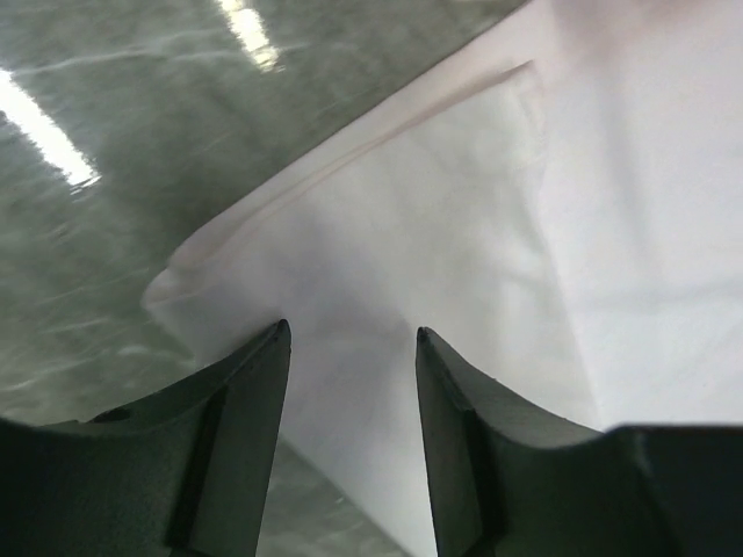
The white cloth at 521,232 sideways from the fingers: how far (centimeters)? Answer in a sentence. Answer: The off-center distance of the white cloth at 521,232 from the gripper centerline is 6.4 cm right.
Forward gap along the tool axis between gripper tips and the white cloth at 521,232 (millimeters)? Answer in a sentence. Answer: The forward offset of the white cloth at 521,232 from the gripper's fingertips along the gripper's axis is 46 mm.
